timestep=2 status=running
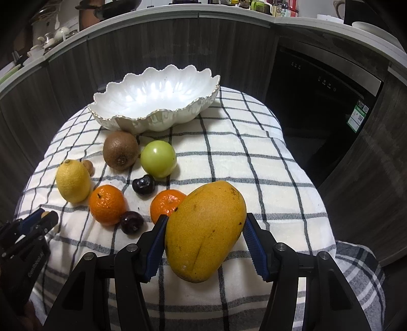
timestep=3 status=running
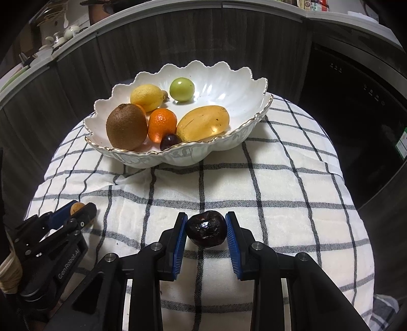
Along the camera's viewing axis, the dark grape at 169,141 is 7in out.
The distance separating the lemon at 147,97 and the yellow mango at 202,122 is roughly 5in.
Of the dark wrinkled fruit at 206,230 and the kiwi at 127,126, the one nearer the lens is the dark wrinkled fruit.
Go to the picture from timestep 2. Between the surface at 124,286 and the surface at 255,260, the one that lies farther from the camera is the surface at 255,260.
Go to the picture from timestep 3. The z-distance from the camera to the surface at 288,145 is 8in.
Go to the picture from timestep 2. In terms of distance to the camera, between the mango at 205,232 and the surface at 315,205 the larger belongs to the surface at 315,205.
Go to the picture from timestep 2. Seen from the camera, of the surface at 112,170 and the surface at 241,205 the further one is the surface at 112,170.
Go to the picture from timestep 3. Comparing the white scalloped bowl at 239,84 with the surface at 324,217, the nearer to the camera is the surface at 324,217.
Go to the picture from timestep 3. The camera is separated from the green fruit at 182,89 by 10in.
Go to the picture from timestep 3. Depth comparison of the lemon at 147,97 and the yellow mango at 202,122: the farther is the lemon.
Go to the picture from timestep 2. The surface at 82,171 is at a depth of 6in.
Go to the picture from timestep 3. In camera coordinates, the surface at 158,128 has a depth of 7in.
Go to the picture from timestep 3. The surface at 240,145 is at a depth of 8in.
